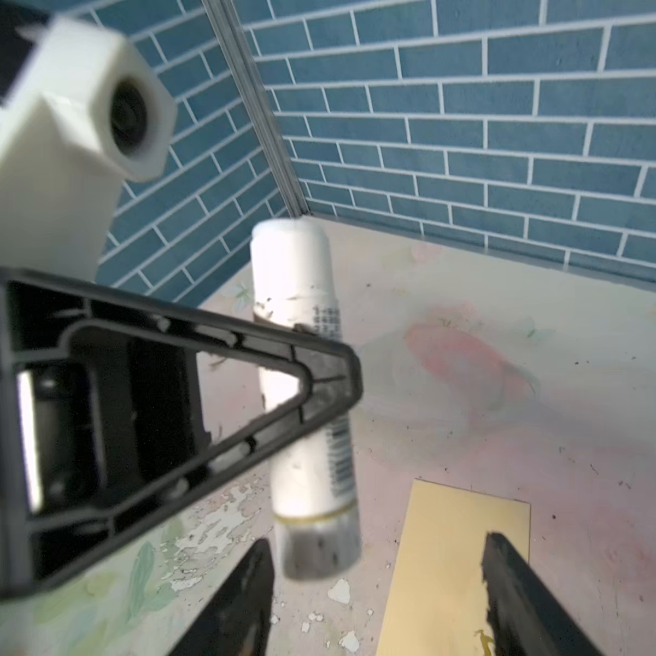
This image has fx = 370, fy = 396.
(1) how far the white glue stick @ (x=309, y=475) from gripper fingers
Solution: 2.4 centimeters
